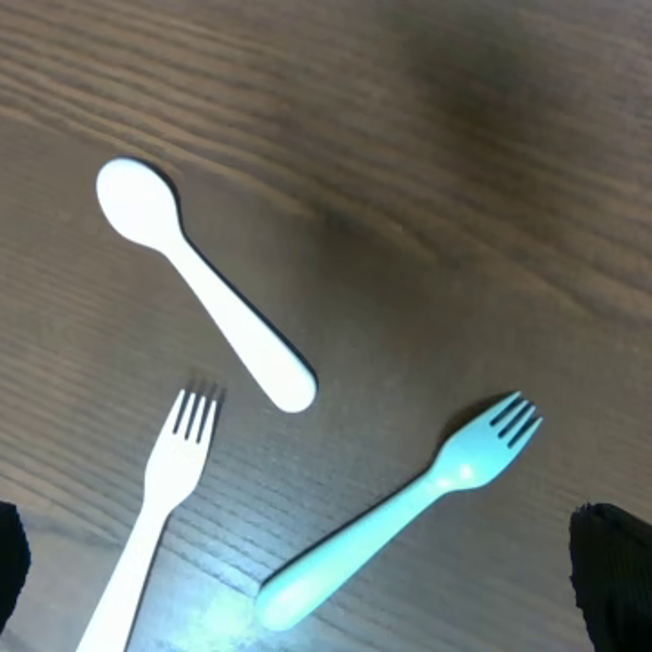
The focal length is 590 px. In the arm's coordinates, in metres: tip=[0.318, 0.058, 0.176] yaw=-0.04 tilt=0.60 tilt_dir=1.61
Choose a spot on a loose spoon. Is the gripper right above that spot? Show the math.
Loose spoon: pixel (243, 330)
Where the gripper would land: (308, 454)
Gap right in the picture ≈ -0.032 m
Gap up in the picture ≈ 0.060 m
Picture right, in the arm's axes = (cos(yaw), sin(yaw)) = (cos(-0.04), sin(-0.04)) = (0.999, -0.040)
Picture up, in the arm's axes = (-sin(yaw), cos(yaw)) = (0.040, 0.999)
Move = gap right · picture right + gap up · picture up = -0.032 · (0.999, -0.040) + 0.060 · (0.040, 0.999) = (-0.030, 0.061) m
Goal = tip + move = (0.318, 0.058) + (-0.030, 0.061) = (0.288, 0.119) m
Distance to move = √((-0.030)² + 0.061²) = 0.068 m
Lined up (within 0.02 m)? 0.068 ≥ 0.02, so no
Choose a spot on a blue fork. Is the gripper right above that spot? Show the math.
Blue fork: pixel (404, 517)
Where the gripper would land: (308, 454)
Gap right in the picture ≈ 0.044 m
Gap up in the picture ≈ -0.027 m
Picture right, in the arm's axes = (cos(yaw), sin(yaw)) = (cos(-0.04), sin(-0.04)) = (0.999, -0.040)
Picture up, in the arm's axes = (-sin(yaw), cos(yaw)) = (0.040, 0.999)
Move = gap right · picture right + gap up · picture up = 0.044 · (0.999, -0.040) + (-0.027) · (0.040, 0.999) = (0.043, -0.029) m
Goal = tip + move = (0.318, 0.058) + (0.043, -0.029) = (0.361, 0.029) m
Distance to move = √(0.043² + (-0.029)²) = 0.052 m
Lined up (within 0.02 m)? 0.052 ≥ 0.02, so no
